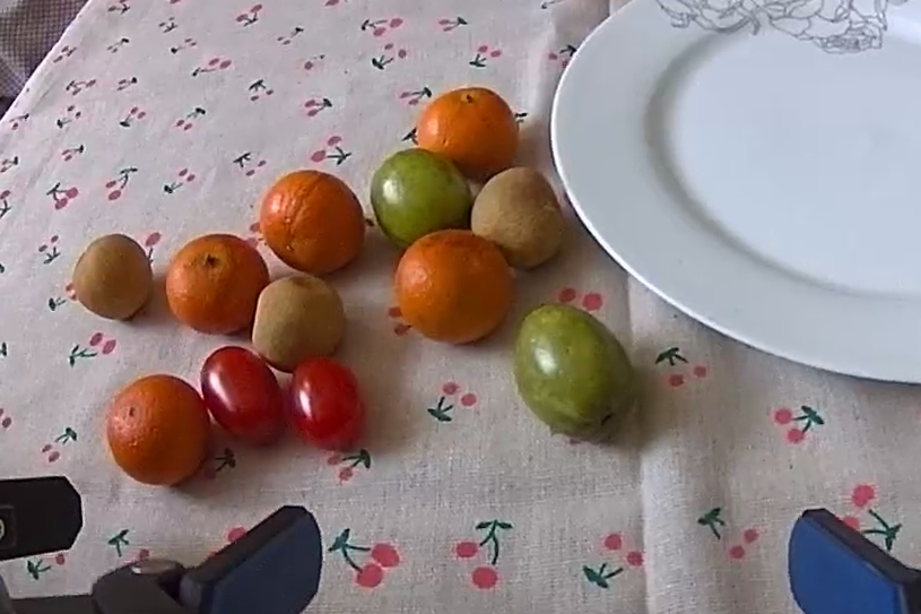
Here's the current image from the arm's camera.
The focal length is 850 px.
Would moving the red tomato at pixel (243, 400) a bit to the left, as the camera sees it, bring it sideways closer to the green fruit at pixel (576, 380)?
Answer:
no
Using screen coordinates where y increases downward, is the dy needed to move a cursor from the green fruit at pixel (576, 380) to the tan fruit at pixel (520, 217) negative or positive?
Answer:
negative
Panning which way, right or left, would carry the red tomato at pixel (243, 400) out of view before it ever reaches the centre?
Answer:
right
Suppose a robot drags the white plate at pixel (859, 171) a little to the right. Relative to the image, is that away from the centre or toward the centre?
Answer:
away from the centre
In a coordinate system for this image where y increases upward, would the tan fruit at pixel (520, 217) get a lower y value than the green fruit at pixel (576, 380)?
Answer:
no
